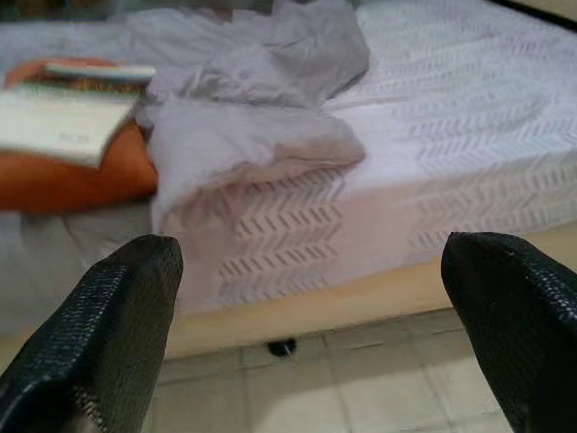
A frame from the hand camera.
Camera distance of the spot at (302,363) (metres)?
I'd estimate 0.894 metres.

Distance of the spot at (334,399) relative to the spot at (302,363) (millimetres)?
100 millimetres

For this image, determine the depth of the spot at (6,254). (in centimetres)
The depth is 56.1 centimetres.

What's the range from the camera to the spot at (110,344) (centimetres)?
About 6.1 centimetres.

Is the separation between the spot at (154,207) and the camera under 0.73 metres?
Yes.

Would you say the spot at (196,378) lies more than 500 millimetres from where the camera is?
Yes.

